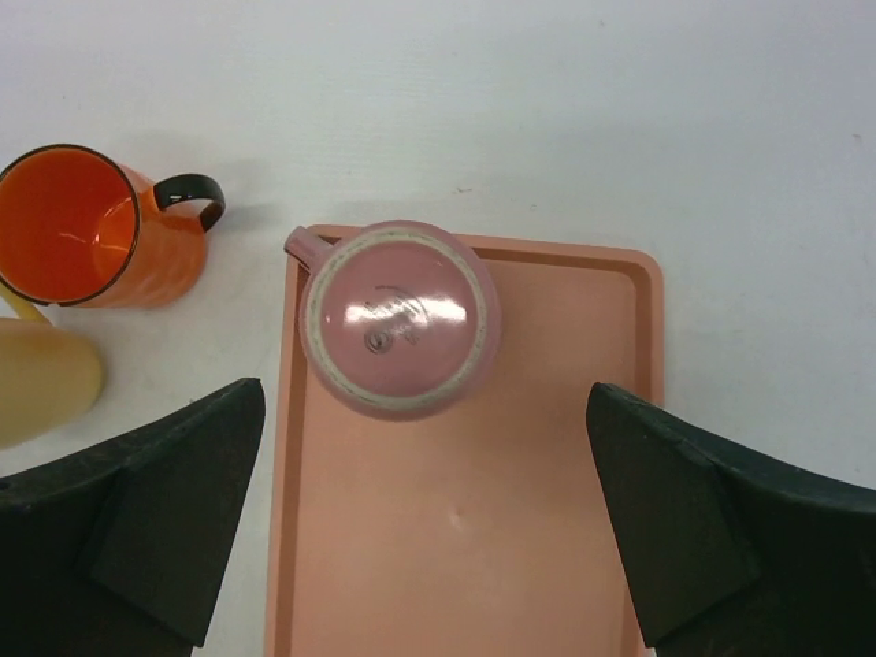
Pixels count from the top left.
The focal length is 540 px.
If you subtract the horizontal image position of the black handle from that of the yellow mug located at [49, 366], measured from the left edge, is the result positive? no
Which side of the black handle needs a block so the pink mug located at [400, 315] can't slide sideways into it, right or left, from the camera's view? right
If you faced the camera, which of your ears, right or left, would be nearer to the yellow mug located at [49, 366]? right
